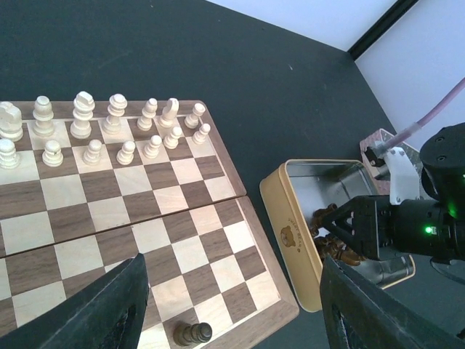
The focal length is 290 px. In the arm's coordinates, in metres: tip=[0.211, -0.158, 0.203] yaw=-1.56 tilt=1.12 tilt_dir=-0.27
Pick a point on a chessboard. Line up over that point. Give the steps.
Chessboard: at (215, 274)
Spot straight below the gripper: (124, 325)
Offset right in the picture ~ 0.077 m
Offset up in the picture ~ 0.051 m
Picture right, in the arm's axes = (cos(yaw), sin(yaw)) = (cos(-1.56), sin(-1.56)) = (0.011, -1.000)
Picture up, in the arm's axes = (-sin(yaw), cos(yaw)) = (1.000, 0.011)
Move = offset right * picture right + offset up * picture up = 0.077 * (0.011, -1.000) + 0.051 * (1.000, 0.011) = (0.052, -0.076) m
Goal = tip + move = (0.211, -0.158) + (0.052, -0.076) = (0.263, -0.234) m
Distance to move = sqrt(0.052**2 + (-0.076)**2) = 0.092 m
Already lined up (within 0.02 m)? 0.092 >= 0.02, so no
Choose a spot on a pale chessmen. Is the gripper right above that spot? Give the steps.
Pale chessmen: at (84, 105)
Spot straight below the gripper: (124, 325)
Offset right in the picture ~ -0.079 m
Offset up in the picture ~ 0.160 m
Picture right, in the arm's axes = (cos(yaw), sin(yaw)) = (cos(-1.56), sin(-1.56)) = (0.011, -1.000)
Picture up, in the arm's axes = (-sin(yaw), cos(yaw)) = (1.000, 0.011)
Move = offset right * picture right + offset up * picture up = -0.079 * (0.011, -1.000) + 0.160 * (1.000, 0.011) = (0.159, 0.081) m
Goal = tip + move = (0.211, -0.158) + (0.159, 0.081) = (0.370, -0.077) m
Distance to move = sqrt(0.159**2 + 0.081**2) = 0.178 m
Lined up (within 0.02 m)? 0.178 >= 0.02, so no
